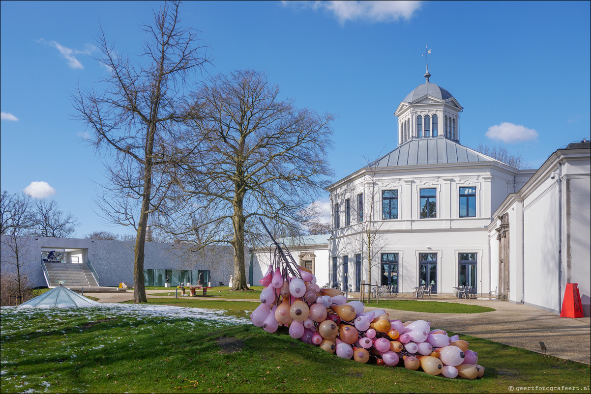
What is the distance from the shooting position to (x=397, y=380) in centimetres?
662

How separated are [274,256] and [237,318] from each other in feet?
15.8

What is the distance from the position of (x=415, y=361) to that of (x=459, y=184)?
73.3 feet

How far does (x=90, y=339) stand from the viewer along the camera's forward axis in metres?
8.41

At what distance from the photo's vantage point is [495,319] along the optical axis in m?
13.6

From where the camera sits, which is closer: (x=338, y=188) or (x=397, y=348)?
(x=397, y=348)

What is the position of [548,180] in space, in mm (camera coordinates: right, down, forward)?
(7834, -509, 14094)

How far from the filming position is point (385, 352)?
7.46 m

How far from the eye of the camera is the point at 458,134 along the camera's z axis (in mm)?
33781

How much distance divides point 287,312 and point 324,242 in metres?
33.2

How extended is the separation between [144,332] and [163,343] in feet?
3.28

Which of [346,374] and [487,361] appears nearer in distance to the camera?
[346,374]

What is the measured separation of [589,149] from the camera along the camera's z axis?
13.9ft

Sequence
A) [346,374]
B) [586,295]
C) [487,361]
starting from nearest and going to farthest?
[586,295], [346,374], [487,361]

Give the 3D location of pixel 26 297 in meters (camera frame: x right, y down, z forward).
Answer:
(-15.17, 5.70, 25.73)

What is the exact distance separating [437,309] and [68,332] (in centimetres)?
1301

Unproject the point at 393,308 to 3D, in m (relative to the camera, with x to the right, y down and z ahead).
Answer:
(3.74, 4.27, 17.47)

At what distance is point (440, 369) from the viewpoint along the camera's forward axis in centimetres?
707

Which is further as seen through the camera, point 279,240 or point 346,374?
point 279,240

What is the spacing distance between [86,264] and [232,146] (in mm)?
22785

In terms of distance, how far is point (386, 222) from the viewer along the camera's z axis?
28.6 metres

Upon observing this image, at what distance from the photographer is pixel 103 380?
666cm

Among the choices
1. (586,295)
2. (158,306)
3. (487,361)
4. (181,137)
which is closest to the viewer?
(586,295)
